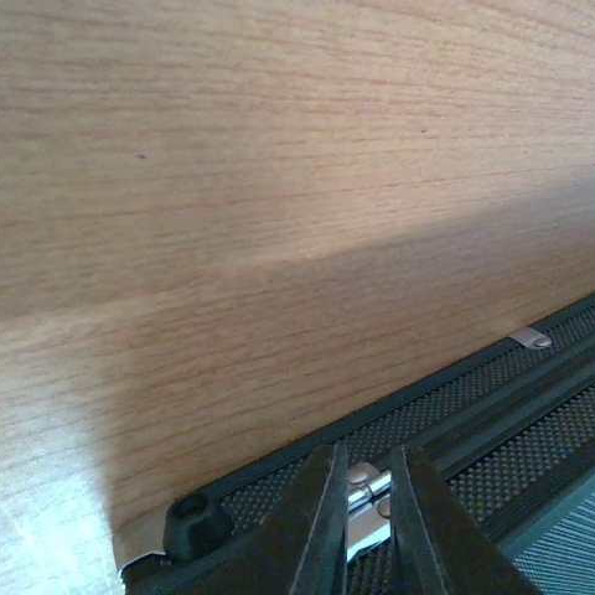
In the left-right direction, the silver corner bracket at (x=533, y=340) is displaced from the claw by 0.060 meters to the right.
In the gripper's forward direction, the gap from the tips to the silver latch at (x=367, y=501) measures 0.012 meters.
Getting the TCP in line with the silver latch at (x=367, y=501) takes 0.001 meters to the left and 0.021 meters down.
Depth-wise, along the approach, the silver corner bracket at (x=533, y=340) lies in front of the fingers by 0.084 meters.
